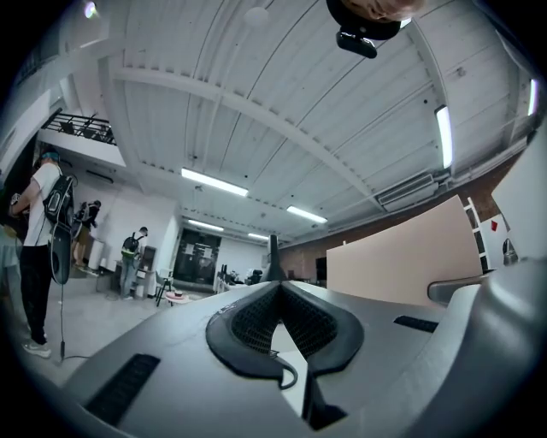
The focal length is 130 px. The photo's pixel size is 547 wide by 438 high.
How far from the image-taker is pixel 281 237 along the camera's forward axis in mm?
5342

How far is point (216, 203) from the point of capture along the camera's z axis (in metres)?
3.58

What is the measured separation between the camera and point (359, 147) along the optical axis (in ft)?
5.64

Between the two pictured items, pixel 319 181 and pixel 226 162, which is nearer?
pixel 226 162

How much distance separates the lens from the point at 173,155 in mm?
1966

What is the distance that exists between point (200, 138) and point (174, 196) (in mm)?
2530

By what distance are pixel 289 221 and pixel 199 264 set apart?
388.6 cm

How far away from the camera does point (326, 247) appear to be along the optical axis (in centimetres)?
449.3

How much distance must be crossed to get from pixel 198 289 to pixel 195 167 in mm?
4529

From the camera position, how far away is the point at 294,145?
1850 millimetres

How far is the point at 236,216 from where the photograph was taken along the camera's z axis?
4.34 metres

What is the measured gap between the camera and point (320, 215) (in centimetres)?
388.2

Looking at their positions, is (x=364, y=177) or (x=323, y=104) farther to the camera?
(x=364, y=177)

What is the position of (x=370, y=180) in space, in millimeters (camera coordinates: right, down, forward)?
(1964, -782, 2330)

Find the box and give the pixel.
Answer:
(402,261)

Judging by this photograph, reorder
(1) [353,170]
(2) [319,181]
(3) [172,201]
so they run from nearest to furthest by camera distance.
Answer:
(1) [353,170]
(2) [319,181]
(3) [172,201]

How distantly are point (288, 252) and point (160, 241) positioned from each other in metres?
4.86

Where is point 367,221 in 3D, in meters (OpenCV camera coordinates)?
(2.722, 0.123, 3.426)
